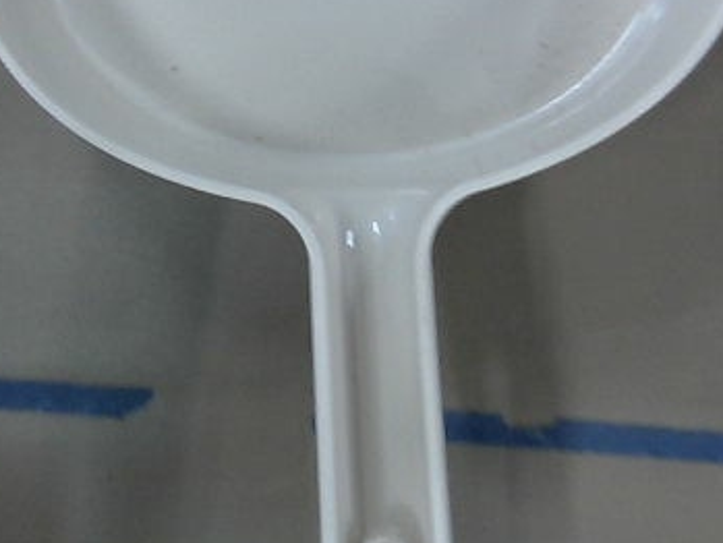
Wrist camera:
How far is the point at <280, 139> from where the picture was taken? About 29.3 centimeters
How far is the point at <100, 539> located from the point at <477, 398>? About 12.6 centimeters
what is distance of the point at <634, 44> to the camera About 28.1 centimeters
